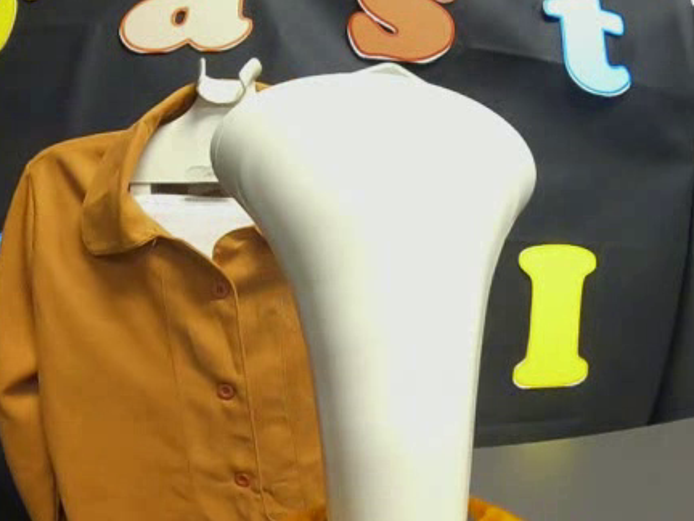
<question>Can you tell how far the cream-white garment steamer at pixel x=391, y=317 is from the camera?</question>
<answer>About 10.3 cm</answer>
<question>how far away is the brown-orange button-up shirt at pixel x=135, y=381 from the camera in this shot</question>
<answer>About 41.8 cm</answer>
<question>Depth reading at the spot at x=534, y=259?</question>
<answer>About 92.5 cm</answer>
<question>which is deeper the spot at x=23, y=36 or the spot at x=661, y=216</question>
<answer>The spot at x=661, y=216</answer>
<question>Estimate how far from the lens the spot at x=79, y=57 is.</question>
<answer>About 77.5 cm</answer>
<question>What's the distance to the spot at x=116, y=169 from the camera position?</question>
<answer>About 40.8 cm</answer>
<question>Let me check the distance from the brown-orange button-up shirt at pixel x=135, y=381 to the cream-white garment steamer at pixel x=391, y=317.</question>
<answer>About 38.5 cm</answer>
